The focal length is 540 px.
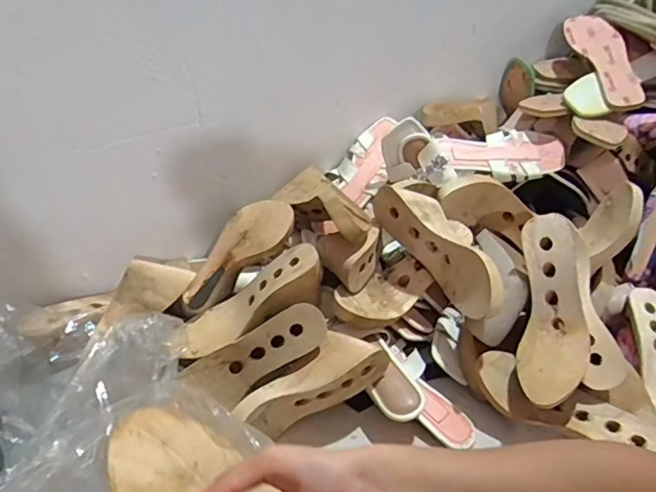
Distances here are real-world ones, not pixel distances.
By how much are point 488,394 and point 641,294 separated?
0.900 ft

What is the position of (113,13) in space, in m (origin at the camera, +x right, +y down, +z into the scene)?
(-0.240, -0.261, 0.612)

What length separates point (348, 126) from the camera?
86.6 cm

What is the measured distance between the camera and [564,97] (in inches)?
34.54

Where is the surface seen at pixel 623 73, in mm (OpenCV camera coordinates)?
(485, -283, 857)

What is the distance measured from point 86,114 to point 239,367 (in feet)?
1.172

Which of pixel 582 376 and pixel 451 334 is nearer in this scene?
pixel 582 376

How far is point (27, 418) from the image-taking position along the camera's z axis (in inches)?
25.65

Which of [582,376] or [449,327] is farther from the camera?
[449,327]

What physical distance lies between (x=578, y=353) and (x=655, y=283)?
25.6cm

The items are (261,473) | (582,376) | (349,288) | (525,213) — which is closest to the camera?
(261,473)

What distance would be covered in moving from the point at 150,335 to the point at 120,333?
3.7 cm

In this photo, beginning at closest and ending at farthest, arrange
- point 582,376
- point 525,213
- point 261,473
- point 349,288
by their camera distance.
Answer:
point 261,473 < point 582,376 < point 349,288 < point 525,213

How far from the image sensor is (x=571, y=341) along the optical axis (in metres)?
0.630

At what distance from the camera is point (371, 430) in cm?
67.6

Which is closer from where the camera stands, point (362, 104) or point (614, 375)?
point (614, 375)

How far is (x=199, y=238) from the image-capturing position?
32.97 inches

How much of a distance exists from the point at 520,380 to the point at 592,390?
92 mm

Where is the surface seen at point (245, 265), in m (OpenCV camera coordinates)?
(-0.118, 0.027, 0.773)

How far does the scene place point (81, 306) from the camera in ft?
2.462

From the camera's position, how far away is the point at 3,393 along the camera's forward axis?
2.105 ft

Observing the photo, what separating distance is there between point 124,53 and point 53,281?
33.1 cm

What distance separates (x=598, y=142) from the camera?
79.9cm
